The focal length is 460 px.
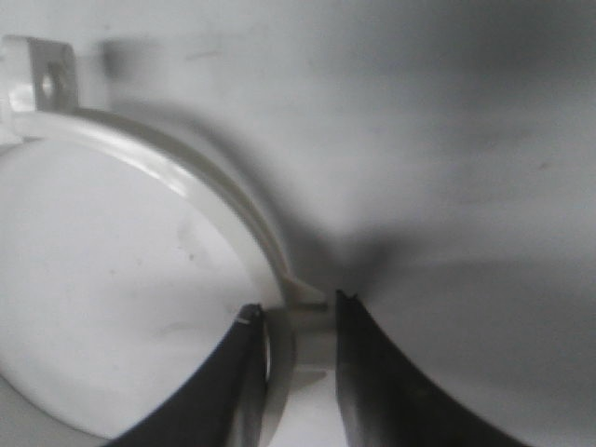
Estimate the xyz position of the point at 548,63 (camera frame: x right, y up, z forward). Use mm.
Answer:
(61, 36, 112)

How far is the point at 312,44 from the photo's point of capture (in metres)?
0.119

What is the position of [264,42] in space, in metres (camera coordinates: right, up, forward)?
(-0.008, 0.045, 0.121)

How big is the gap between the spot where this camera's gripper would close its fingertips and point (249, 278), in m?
0.031

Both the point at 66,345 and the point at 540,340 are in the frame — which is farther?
the point at 66,345

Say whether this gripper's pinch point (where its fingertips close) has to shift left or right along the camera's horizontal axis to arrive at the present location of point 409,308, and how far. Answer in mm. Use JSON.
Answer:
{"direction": "right", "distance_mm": 30}

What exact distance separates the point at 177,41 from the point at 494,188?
9.3cm

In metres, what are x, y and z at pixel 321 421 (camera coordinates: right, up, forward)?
(0.009, -0.068, 0.150)

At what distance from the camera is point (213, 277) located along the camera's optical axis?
0.466 ft

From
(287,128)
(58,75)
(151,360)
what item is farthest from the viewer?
(151,360)

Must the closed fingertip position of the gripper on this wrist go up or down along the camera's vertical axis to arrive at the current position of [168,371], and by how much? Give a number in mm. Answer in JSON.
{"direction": "down", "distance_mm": 21}

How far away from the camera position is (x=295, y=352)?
111mm

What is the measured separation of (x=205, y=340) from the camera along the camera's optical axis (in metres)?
0.149

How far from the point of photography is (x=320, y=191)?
0.129 metres

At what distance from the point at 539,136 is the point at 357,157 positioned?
0.046 m

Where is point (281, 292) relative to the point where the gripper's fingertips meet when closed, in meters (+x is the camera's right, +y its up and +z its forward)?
(-0.006, 0.013, -0.008)

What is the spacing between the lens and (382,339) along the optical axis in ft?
0.301

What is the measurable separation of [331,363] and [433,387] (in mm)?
40

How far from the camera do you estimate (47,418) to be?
6.34 inches

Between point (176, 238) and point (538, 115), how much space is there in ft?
0.346

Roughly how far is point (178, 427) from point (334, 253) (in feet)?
0.248

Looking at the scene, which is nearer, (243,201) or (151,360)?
(243,201)

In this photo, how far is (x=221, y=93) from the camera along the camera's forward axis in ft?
0.414

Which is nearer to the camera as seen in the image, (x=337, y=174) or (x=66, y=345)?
(x=337, y=174)

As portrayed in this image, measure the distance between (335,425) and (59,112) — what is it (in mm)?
121

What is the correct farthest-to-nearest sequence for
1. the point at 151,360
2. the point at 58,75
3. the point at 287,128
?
the point at 151,360 → the point at 287,128 → the point at 58,75

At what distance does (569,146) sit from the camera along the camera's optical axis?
0.116 meters
